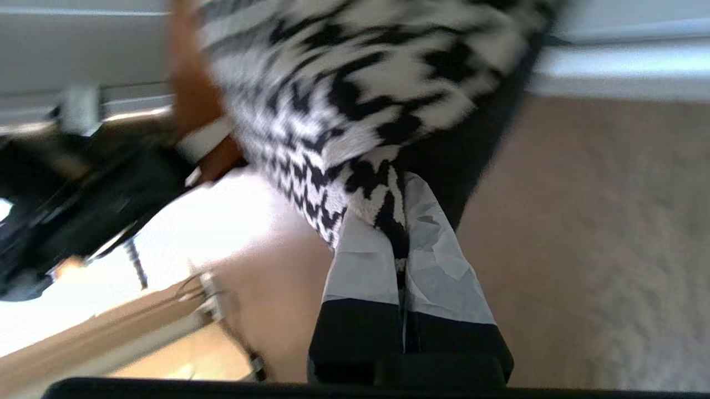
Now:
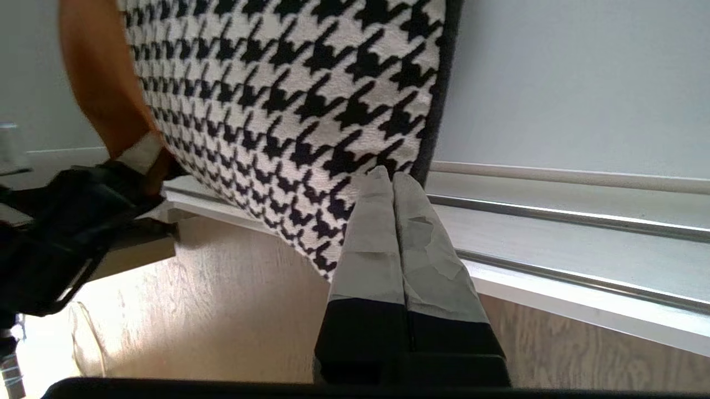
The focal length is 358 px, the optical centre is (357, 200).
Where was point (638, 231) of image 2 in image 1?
out of view
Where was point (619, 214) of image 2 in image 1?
out of view
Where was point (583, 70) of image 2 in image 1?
out of view
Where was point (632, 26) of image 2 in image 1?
out of view
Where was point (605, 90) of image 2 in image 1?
out of view
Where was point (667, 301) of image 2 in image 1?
out of view
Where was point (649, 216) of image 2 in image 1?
out of view
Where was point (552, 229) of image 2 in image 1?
out of view
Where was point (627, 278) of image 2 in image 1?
out of view
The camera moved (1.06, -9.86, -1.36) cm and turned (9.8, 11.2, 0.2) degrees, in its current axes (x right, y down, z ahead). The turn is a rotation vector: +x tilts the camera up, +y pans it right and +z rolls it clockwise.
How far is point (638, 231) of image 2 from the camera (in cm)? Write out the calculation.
In image 1: out of view, so can't triangulate
Depth by eye ≈ 20.9 cm
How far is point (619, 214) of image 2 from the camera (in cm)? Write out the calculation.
In image 1: out of view, so can't triangulate
Depth by eye ≈ 21.3 cm
